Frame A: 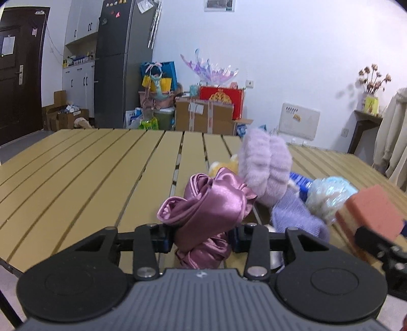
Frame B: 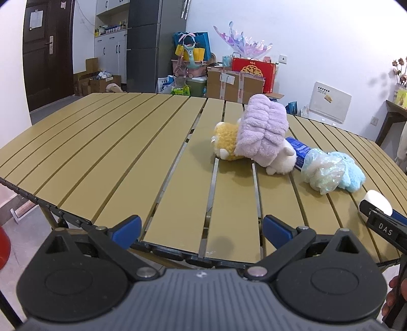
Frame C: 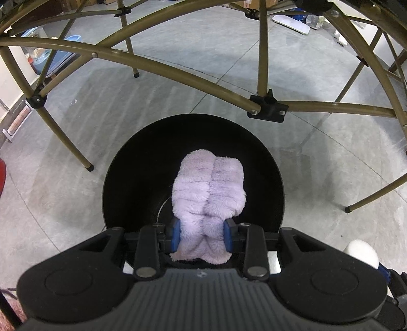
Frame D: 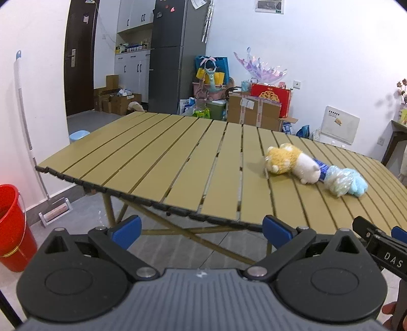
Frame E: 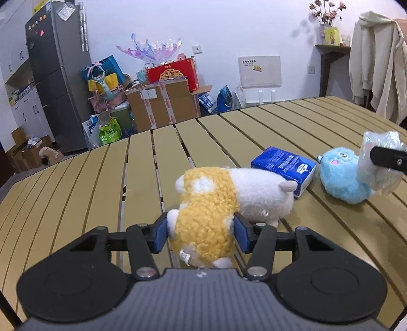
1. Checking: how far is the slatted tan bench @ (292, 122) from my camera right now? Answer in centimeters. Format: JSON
{"result_cm": 37.3}
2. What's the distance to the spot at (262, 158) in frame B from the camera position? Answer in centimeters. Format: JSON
{"result_cm": 23.6}
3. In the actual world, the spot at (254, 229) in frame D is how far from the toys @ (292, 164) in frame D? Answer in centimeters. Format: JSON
{"result_cm": 19.9}
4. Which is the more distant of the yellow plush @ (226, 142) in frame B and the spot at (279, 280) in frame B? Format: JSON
{"result": "yellow plush @ (226, 142) in frame B"}
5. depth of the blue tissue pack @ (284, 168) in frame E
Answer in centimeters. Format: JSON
{"result_cm": 20.5}
